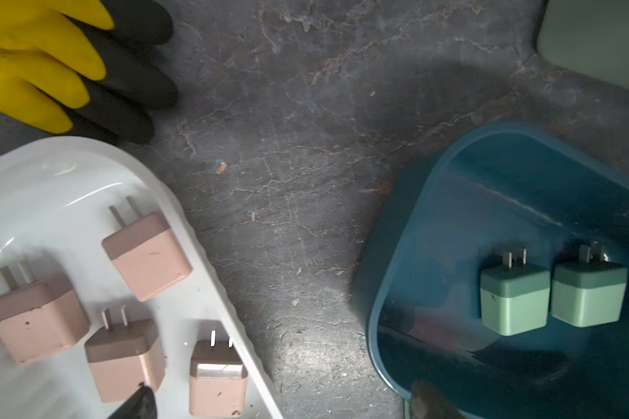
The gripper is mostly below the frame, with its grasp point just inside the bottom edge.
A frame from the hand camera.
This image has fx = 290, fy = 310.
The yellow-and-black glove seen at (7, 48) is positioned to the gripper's left.
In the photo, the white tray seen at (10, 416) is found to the left of the gripper.
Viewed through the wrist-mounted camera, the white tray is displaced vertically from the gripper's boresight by 81 mm down.
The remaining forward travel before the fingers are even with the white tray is 54 mm.
